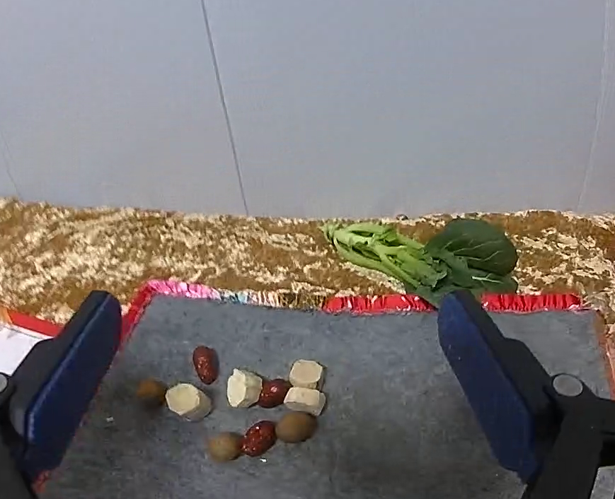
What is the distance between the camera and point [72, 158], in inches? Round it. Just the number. 20
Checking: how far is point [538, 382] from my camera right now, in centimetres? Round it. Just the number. 8
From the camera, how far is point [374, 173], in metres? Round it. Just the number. 0.44
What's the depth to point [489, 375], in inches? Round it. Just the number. 3
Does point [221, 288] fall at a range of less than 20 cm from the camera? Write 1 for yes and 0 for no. 0
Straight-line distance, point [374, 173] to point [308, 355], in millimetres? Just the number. 201
